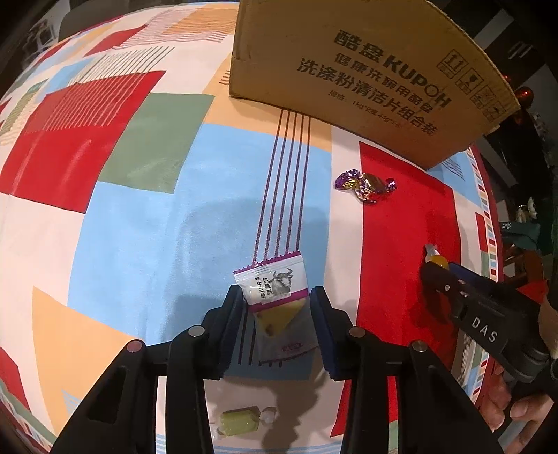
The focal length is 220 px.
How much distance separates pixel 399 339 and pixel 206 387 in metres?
0.153

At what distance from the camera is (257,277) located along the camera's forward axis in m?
0.117

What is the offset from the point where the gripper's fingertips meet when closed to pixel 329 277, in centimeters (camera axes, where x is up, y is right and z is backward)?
(0.7, 3.7, -1.2)

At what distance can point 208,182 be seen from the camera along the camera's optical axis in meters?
0.140

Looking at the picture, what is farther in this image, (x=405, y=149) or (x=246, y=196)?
(x=405, y=149)

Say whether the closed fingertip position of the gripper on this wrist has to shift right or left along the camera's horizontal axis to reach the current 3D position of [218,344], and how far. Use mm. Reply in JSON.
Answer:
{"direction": "left", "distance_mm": 21}

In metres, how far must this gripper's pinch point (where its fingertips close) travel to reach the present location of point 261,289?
0.018

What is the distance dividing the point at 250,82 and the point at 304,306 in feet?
0.565

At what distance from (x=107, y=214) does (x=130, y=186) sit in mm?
27

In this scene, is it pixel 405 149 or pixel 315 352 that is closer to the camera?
pixel 315 352

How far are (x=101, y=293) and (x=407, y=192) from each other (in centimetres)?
27.2

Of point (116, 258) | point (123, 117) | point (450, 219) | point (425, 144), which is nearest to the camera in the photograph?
point (116, 258)

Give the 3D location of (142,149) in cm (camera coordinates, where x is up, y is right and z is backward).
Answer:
(7.0, -10.6, -13.5)

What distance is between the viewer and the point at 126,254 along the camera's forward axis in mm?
117

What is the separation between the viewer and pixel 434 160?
17.7 cm

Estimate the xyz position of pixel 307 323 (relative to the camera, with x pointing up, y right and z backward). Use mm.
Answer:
(-51, 18, -119)

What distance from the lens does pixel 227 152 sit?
5.85 inches

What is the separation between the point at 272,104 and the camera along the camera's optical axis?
167mm

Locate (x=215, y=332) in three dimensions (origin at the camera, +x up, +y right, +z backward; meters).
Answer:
(-0.036, -0.023, -0.074)

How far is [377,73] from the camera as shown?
0.108 m

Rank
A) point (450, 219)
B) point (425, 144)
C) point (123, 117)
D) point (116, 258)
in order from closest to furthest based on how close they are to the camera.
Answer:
point (116, 258)
point (123, 117)
point (425, 144)
point (450, 219)

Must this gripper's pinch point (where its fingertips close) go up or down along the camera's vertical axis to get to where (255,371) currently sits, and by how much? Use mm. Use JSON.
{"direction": "down", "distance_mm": 51}

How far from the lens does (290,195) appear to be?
15.1cm

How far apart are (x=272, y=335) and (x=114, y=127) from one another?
0.213m

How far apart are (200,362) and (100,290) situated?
104 millimetres

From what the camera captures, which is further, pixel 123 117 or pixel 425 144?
pixel 425 144

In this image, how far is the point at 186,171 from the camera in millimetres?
139
